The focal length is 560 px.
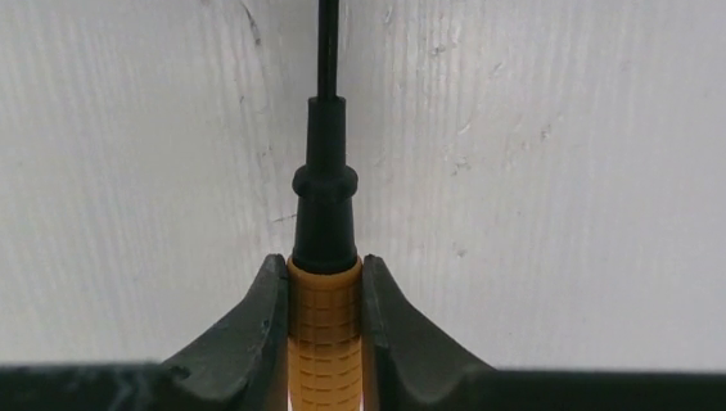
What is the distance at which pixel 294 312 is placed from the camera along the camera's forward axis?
13.7cm

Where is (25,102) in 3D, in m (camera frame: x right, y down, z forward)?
(-0.115, -0.035, 0.181)

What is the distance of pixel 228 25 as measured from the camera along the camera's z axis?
17.6 centimetres

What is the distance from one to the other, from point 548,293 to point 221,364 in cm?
17.5

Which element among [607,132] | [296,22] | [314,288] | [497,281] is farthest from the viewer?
[497,281]

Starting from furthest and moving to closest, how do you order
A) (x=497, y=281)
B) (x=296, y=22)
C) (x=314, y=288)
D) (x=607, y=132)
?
1. (x=497, y=281)
2. (x=607, y=132)
3. (x=296, y=22)
4. (x=314, y=288)

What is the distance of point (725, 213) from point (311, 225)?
6.69 inches

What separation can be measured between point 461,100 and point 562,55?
3.6 cm

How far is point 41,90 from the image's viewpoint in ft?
0.592

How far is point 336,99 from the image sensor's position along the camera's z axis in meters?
0.131

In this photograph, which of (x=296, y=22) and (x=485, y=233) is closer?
(x=296, y=22)

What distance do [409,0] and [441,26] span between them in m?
0.013

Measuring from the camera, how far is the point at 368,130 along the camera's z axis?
193 millimetres

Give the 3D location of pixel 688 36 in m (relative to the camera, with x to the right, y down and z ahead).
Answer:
(0.107, -0.056, 0.187)

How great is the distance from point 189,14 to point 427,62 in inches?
3.09

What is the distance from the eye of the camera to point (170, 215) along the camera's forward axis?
0.201 meters

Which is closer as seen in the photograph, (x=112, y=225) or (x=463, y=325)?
(x=112, y=225)

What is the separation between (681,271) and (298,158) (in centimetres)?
15.7

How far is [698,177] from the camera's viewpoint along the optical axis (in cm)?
20.8

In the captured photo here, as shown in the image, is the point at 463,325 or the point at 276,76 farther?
the point at 463,325

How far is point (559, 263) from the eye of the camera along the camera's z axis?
0.219m

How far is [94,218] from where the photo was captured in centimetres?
20.0

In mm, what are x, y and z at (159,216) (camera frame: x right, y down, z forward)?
(-75, 4, 201)
